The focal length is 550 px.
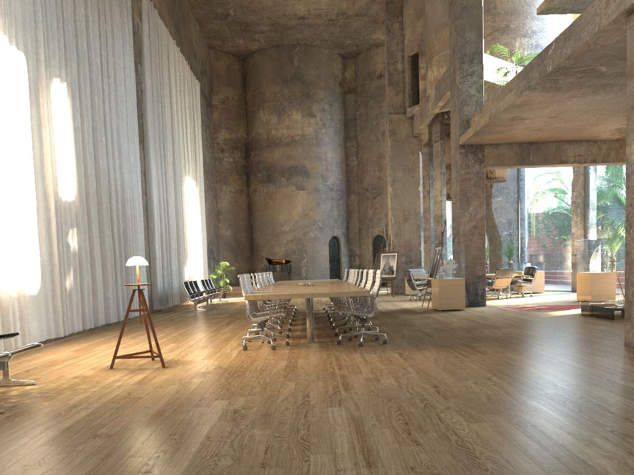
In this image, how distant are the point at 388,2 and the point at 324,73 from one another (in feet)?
23.4

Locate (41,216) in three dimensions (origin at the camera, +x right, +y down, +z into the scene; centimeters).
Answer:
(-432, -32, 872)

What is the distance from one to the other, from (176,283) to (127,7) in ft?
24.7

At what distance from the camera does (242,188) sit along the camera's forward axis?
91.7 ft

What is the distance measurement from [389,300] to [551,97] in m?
8.31

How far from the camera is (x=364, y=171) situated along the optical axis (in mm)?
28136

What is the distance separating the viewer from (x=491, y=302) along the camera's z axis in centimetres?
1440

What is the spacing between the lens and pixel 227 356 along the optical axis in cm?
676

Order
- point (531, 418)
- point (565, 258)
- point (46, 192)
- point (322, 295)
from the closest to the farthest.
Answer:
1. point (531, 418)
2. point (322, 295)
3. point (46, 192)
4. point (565, 258)

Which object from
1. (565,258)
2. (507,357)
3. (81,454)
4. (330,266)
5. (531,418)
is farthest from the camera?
(565,258)

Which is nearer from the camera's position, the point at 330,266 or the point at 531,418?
the point at 531,418

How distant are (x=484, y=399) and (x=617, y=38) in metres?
5.53

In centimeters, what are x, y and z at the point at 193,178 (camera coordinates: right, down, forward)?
(-458, -217, 2080)

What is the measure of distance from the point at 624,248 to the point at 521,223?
7.35 m

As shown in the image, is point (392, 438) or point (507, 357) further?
point (507, 357)

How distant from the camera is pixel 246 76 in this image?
28.4 m

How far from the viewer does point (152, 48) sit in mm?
16101

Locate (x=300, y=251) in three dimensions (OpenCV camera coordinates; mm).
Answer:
(-811, 690, 26557)

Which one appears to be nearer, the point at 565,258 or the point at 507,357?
the point at 507,357

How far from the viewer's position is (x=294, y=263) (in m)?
26.5

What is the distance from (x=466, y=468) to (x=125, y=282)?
1100 centimetres

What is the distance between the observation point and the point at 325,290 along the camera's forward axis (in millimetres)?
7666

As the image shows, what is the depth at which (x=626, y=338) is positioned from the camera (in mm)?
6519
